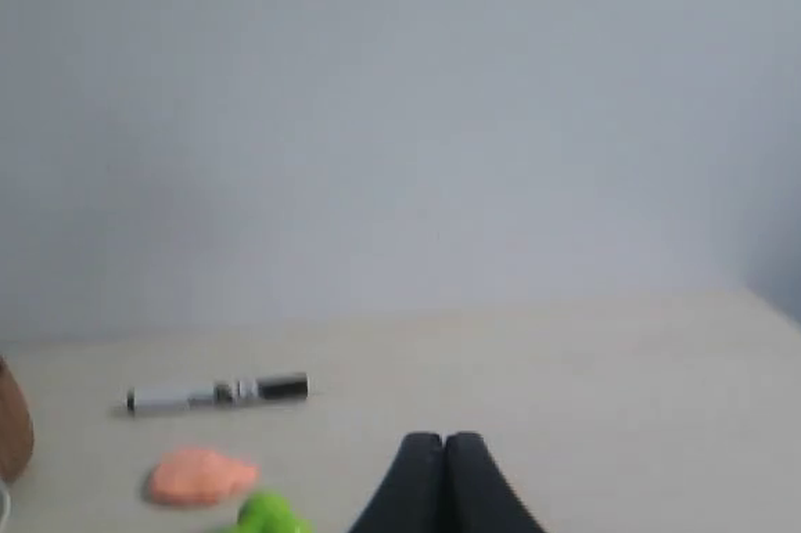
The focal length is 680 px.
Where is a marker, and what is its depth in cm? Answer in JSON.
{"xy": [222, 395], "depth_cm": 57.4}
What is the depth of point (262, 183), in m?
0.657
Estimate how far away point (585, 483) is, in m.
0.467
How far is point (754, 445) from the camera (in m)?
0.502
